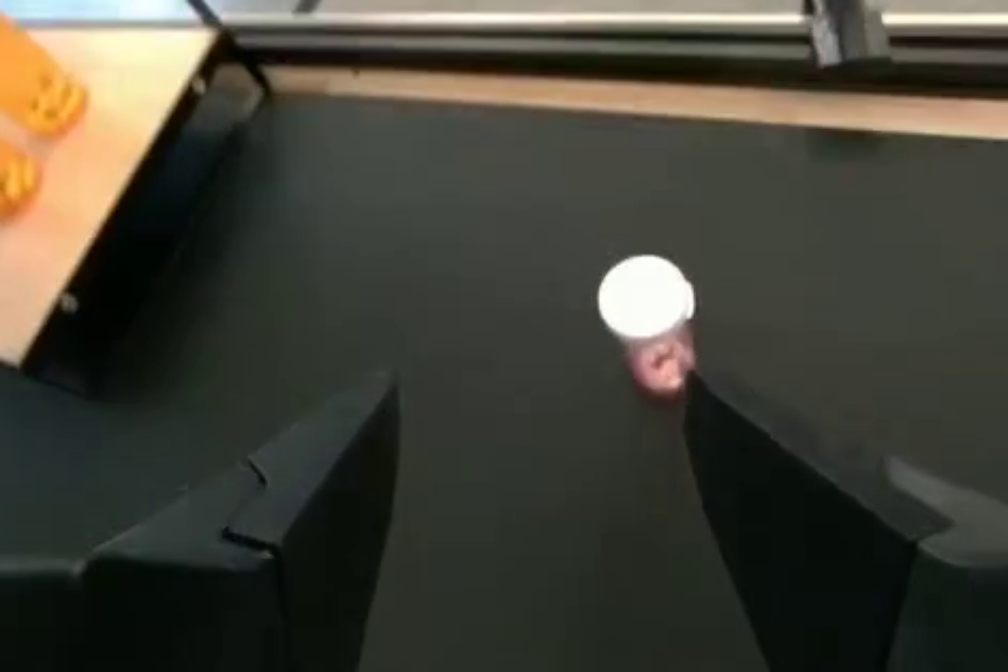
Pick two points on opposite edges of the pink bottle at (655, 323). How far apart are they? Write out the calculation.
Physical size ≈ 2.4 cm
Edge pixels: (620, 343), (694, 303)
Apparent size = √((694 − 620)² + (343 − 303)²) = 84 px
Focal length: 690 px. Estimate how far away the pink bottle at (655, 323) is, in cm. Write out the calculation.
Depth = focal length × physical size / apparent size = 690 × 2.4 / 84 = 19.7 cm
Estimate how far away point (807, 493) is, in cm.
7.2
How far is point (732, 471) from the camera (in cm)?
8.8
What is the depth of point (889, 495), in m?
0.065
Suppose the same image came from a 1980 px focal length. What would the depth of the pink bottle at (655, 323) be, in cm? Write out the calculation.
Depth = focal length × physical size / apparent size = 1980 × 2.4 / 84 = 56.6 cm
